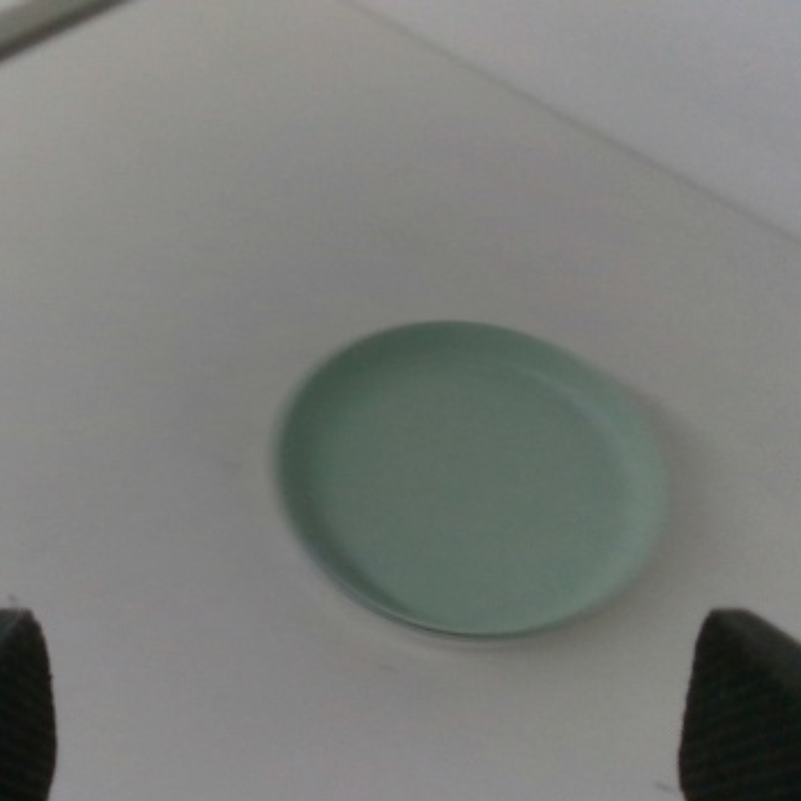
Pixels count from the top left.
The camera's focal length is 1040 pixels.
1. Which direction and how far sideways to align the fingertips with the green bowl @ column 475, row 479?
7.0 cm right
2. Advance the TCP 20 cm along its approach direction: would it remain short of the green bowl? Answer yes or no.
yes
